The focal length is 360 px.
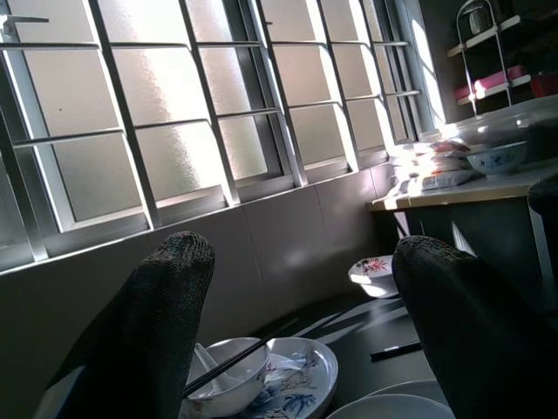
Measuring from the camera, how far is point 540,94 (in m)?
1.047

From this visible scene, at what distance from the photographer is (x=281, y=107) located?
0.888m

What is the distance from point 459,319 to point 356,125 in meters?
1.047

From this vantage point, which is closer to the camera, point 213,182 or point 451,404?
point 451,404

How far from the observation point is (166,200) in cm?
77.7

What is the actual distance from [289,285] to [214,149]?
0.343m

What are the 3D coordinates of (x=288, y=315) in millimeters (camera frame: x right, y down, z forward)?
(14, 231, 767)

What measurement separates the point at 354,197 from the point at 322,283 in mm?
236

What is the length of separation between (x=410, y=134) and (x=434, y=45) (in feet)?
0.947

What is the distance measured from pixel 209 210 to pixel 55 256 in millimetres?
304

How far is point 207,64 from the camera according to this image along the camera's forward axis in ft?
2.770

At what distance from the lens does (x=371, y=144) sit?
1.096 metres

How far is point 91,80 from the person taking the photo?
2.415ft

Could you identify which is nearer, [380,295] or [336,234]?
[380,295]

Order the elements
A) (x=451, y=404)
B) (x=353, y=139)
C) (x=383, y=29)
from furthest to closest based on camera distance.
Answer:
(x=383, y=29) > (x=353, y=139) > (x=451, y=404)

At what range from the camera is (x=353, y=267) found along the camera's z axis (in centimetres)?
77.0

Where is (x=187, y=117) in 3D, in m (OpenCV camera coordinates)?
(-0.213, -0.206, 0.797)

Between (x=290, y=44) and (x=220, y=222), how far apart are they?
53.5 cm

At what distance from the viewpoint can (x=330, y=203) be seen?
86.8 cm

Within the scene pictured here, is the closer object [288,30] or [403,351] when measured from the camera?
[403,351]

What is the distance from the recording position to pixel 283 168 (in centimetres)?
91.2

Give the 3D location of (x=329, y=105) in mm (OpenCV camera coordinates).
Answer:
(135, -294, 1003)

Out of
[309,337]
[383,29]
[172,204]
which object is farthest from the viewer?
[383,29]
